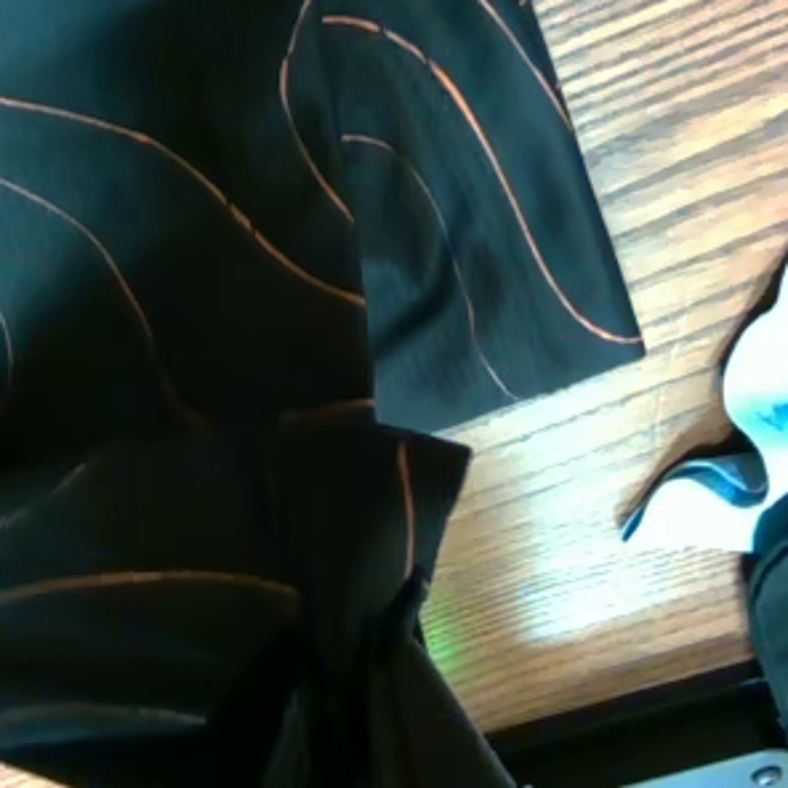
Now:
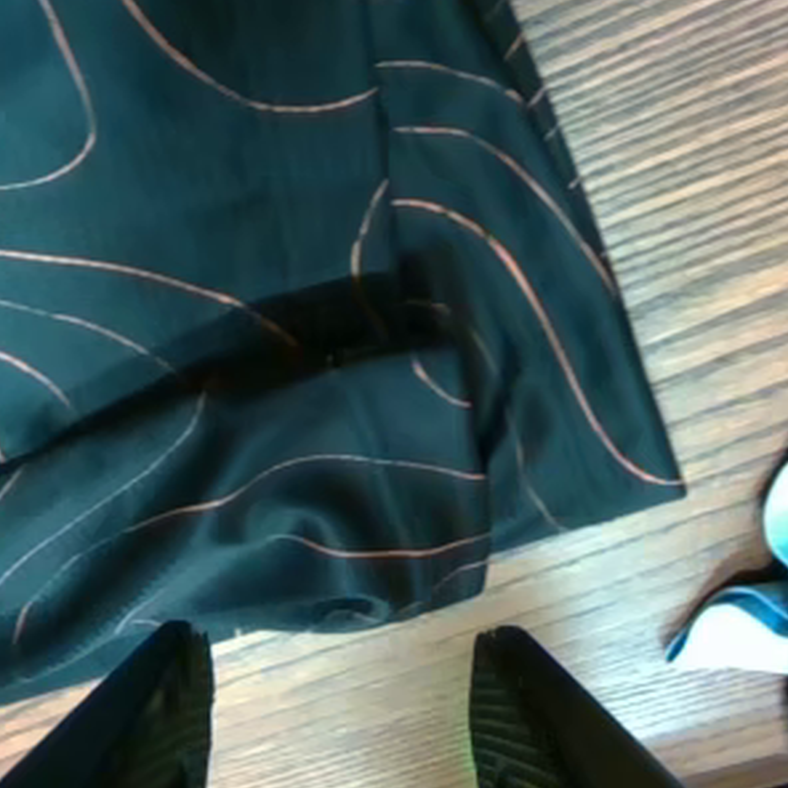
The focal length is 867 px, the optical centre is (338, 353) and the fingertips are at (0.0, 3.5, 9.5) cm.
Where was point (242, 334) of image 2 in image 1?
[162, 184]
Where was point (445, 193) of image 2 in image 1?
[381, 8]
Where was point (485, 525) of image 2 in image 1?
[432, 391]
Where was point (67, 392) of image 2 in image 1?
out of view
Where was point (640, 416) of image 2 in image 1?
[597, 268]
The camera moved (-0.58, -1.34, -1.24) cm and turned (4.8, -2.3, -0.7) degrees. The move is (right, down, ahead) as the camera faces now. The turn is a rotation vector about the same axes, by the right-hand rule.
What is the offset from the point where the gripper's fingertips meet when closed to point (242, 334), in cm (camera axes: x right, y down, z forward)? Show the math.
Match in image 1: (162, 184)
Lens distortion: small
Corrected for the turn = (162, 184) rotated by (-4.8, 2.3, 0.7) degrees = (202, 257)
Disparity in y = 257 − 334 = -77 px
Pixels from centre = 257 − 353 = -96 px
Depth = (focal length × move down − pixels from centre × move ahead) / disparity = (867 × (-1.34) − (-96) × (-1.24)) / (-77) = (-1161.78 − 119.04) / (-77) = -1280.82 / (-77) = 16.6 cm
Right of the camera = (x − centre x) × depth / focal length = (242 − 338) × 16.6 / 867 = -1.8 cm
Down from the camera = (y − centre y) × depth / focal length = (334 − 353) × 16.6 / 867 = -0.4 cm
From the fingertips = (right, down, depth) − fingertips = (-1.8, -0.4, 16.6) − (0.0, 3.5, 9.5) = (-1.8, -3.9, 7.1) cm
Would closing now pinch that exact spot? no
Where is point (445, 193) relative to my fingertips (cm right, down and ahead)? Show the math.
Match in image 1: (381, 8)
Lens distortion: small
Corrected for the turn = (381, 8) rotated by (-4.8, 2.3, 0.7) degrees = (418, 90)
Disparity in y = 90 − 193 = -103 px
Pixels from centre = 90 − 353 = -263 px
Depth = (focal length × move down − pixels from centre × move ahead) / disparity = (867 × (-1.34) − (-263) × (-1.24)) / (-103) = (-1161.78 − 326.12) / (-103) = -1487.9 / (-103) = 14.4 cm
Right of the camera = (x − centre x) × depth / focal length = (445 − 338) × 14.4 / 867 = 1.8 cm
Down from the camera = (y − centre y) × depth / focal length = (193 − 353) × 14.4 / 867 = -2.7 cm
From the fingertips = (right, down, depth) − fingertips = (1.8, -2.7, 14.4) − (0.0, 3.5, 9.5) = (1.8, -6.2, 4.9) cm
Would closing now pinch that exact spot? no
